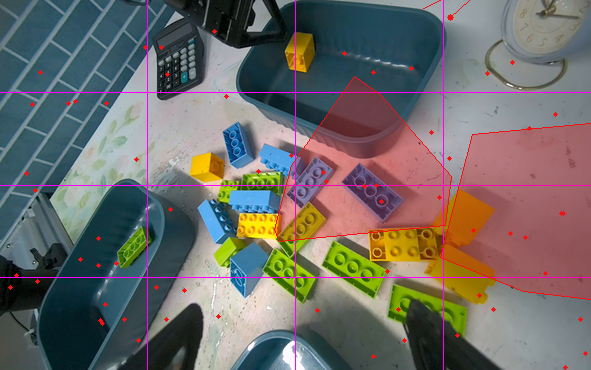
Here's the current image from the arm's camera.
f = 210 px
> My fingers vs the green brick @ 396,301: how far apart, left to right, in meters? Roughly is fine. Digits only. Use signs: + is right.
0.10
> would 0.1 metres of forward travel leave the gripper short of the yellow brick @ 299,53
yep
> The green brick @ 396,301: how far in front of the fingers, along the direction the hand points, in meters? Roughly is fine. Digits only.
0.08
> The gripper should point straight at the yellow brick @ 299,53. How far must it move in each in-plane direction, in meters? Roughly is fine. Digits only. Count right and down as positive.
[0.00, -0.12]
